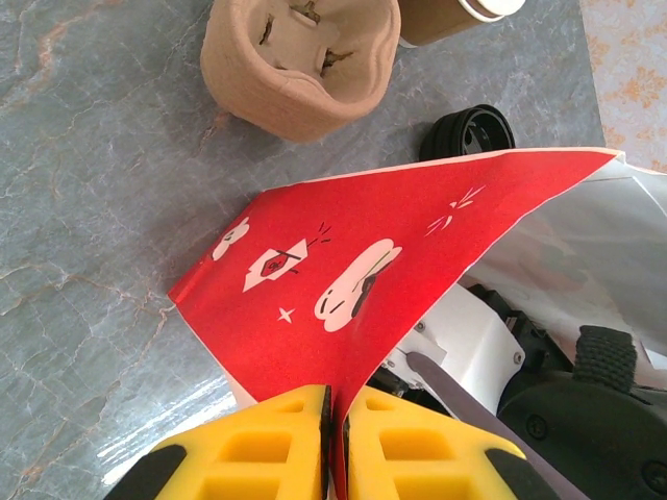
Distance from camera: which is greater, the point at column 397, row 438 or the point at column 140, row 339?
[1] the point at column 397, row 438
[2] the point at column 140, row 339
Answer: 2
I'd like the distance from the camera to the point at column 106, row 386.
[1] 27.9 cm
[2] 18.9 cm
[3] 12.9 cm
Answer: 1
Depth check: is the point at column 465, row 81 in front of the point at column 339, row 47 from the camera's point of view?
[1] Yes
[2] No
Answer: 2
Estimate how far from the lens the point at column 26, row 296 is.
[1] 25.4 cm
[2] 54.6 cm
Answer: 1
How far away does the point at column 102, row 86 sit from the point where this was shot?
[1] 27.2 cm
[2] 16.2 cm
Answer: 1
How far is it from the point at column 397, row 438 over to the point at column 140, row 339?
[1] 13.3 cm
[2] 26.5 cm
Answer: 2
Tell me the distance between the point at column 106, row 386 and the point at column 465, row 81.
[1] 29.1 cm
[2] 44.8 cm
[3] 18.9 cm
[4] 12.3 cm
Answer: 2
